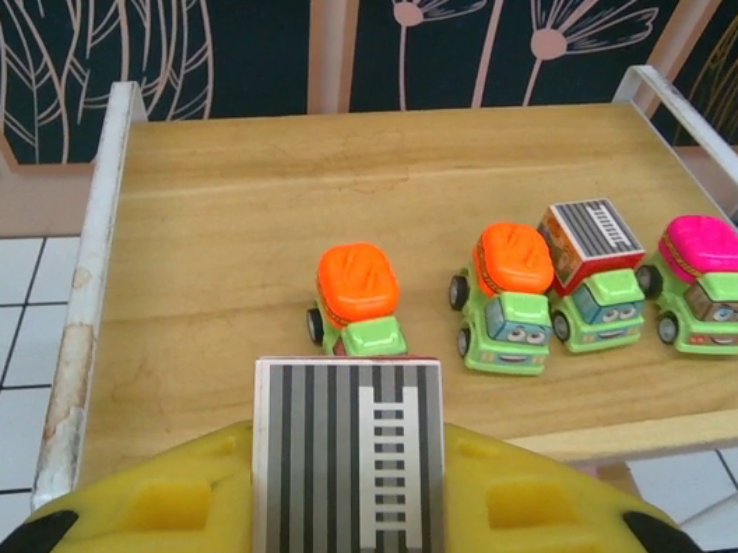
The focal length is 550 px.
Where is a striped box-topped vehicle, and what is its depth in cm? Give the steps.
Pixel: (594, 270)
Edges: (586, 199), (606, 348)
Size in the image = √((606 − 586)² + (348 − 199)²) = 150 px
True size ≈ 5.7 cm
Depth = focal length × true size ÷ size in the image = 550 × 5.7 ÷ 150 = 20.9 cm
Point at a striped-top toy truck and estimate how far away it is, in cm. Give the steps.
Pixel: (350, 458)
Edges: (252, 469), (443, 469)
Size in the image = 443 − 252 = 191 px
True size ≈ 2.6 cm
Depth = focal length × true size ÷ size in the image = 550 × 2.6 ÷ 191 = 7.5 cm
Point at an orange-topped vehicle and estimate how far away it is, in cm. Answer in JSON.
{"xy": [355, 298], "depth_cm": 18.2}
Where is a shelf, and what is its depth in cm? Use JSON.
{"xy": [220, 221], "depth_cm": 24.9}
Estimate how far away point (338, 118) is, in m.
0.302
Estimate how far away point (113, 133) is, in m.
0.246
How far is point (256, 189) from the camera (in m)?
0.263
